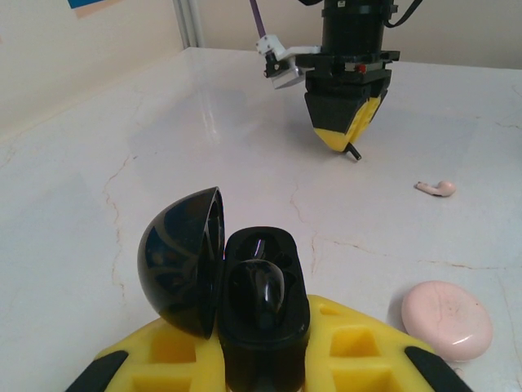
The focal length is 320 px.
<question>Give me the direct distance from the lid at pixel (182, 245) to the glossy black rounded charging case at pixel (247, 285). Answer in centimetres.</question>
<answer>~1.6 cm</answer>
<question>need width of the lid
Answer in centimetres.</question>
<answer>~2.0 cm</answer>
